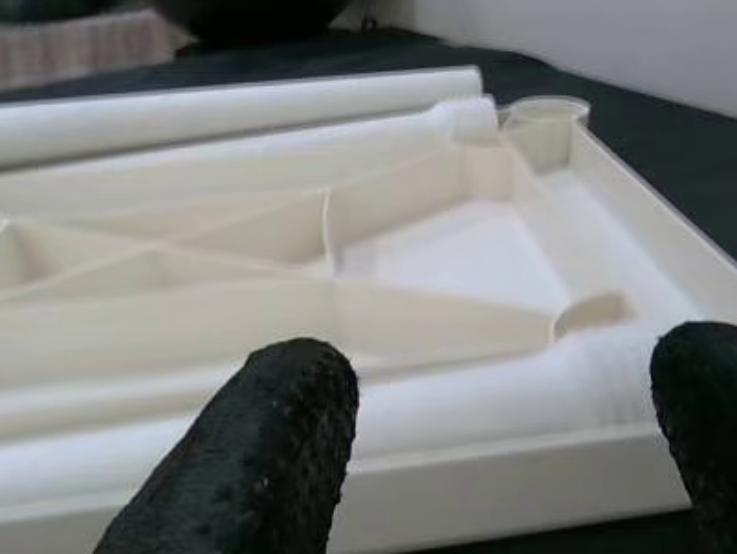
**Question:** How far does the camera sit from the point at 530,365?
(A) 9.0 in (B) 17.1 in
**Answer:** A

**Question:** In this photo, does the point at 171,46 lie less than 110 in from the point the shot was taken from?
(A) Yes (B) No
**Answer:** A

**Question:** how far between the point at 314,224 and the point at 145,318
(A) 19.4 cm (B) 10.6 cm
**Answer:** B

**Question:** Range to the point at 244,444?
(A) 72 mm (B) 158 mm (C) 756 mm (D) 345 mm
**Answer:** A

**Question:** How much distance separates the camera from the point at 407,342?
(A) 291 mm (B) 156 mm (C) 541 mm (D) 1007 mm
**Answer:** A

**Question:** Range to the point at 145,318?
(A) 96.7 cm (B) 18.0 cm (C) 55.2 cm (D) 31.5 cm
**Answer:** D

